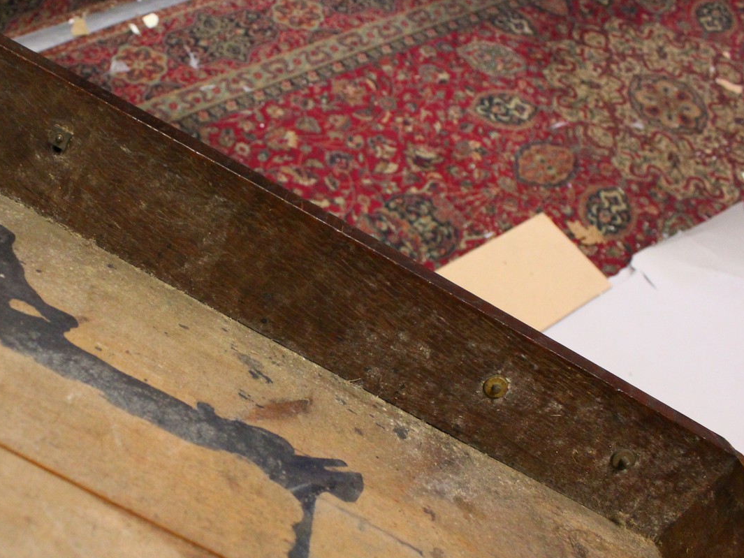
| closer: the dark wood molding strip at (253, 248) or the tan cardboard card at (529, 274) | dark wood molding strip |
